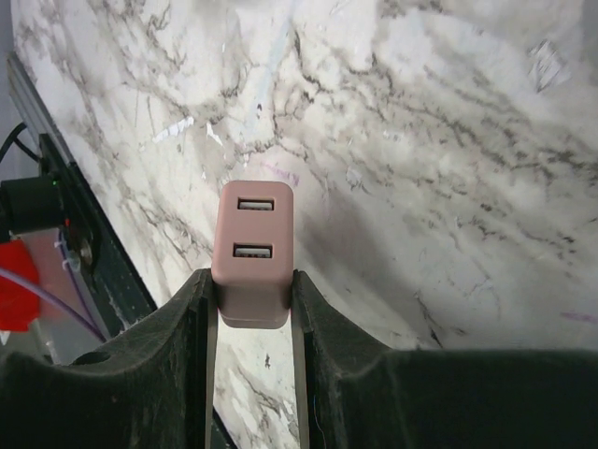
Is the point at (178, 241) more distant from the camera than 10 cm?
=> Yes.
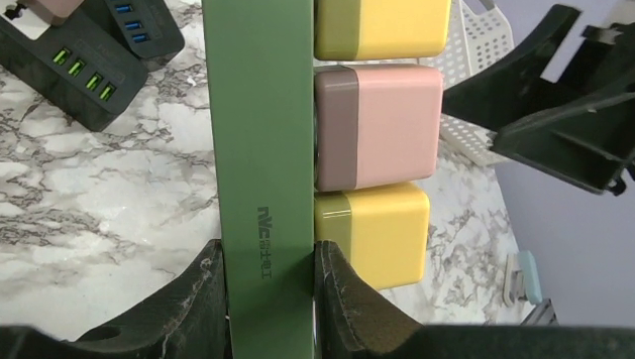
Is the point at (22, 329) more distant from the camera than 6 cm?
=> No.
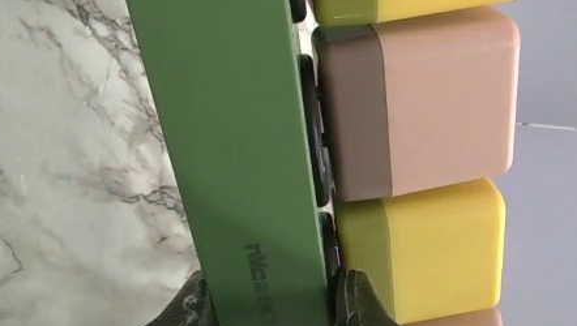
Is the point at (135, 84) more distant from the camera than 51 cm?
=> No.
